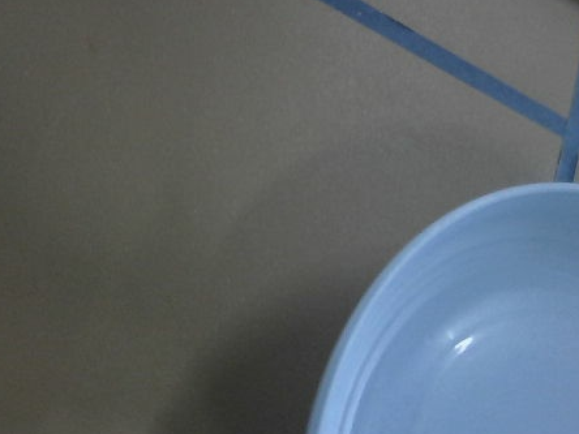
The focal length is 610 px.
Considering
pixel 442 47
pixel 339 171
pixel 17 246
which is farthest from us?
pixel 442 47

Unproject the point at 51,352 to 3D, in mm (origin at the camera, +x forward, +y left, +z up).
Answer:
(182, 72, -41)

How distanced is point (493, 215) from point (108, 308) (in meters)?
0.126

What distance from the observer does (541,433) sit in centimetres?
21.4

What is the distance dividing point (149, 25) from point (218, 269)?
8.9 cm

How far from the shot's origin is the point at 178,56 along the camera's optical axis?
0.212 m

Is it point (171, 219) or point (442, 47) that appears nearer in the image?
point (171, 219)

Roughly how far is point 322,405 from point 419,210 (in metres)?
0.094

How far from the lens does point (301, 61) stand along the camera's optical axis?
0.231 m

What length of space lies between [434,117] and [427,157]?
0.057ft

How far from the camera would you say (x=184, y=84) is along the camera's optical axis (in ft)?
0.694

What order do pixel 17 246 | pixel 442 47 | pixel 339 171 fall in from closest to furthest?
pixel 17 246, pixel 339 171, pixel 442 47

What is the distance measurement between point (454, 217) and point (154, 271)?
3.83 inches

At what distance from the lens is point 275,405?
20.5 cm

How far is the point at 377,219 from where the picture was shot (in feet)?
0.763

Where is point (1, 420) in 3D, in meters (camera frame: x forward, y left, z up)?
(0.174, 0.084, -0.059)

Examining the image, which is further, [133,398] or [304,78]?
[304,78]

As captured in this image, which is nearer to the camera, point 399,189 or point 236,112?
point 236,112

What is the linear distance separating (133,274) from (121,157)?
0.039 metres

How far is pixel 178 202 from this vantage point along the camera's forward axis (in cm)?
20.4

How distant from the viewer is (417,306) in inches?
7.76

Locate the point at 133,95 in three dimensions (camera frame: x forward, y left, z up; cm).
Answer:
(20.4, 5.3, 4.1)

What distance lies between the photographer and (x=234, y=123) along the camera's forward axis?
0.710 feet
